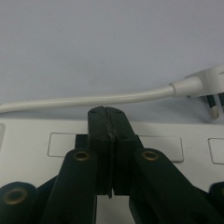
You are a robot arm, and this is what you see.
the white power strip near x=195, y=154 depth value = 11 centimetres.
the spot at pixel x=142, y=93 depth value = 13 centimetres.
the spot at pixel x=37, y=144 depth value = 11 centimetres.
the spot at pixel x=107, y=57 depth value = 17 centimetres.
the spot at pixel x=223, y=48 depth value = 18 centimetres.
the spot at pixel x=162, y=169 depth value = 7 centimetres.
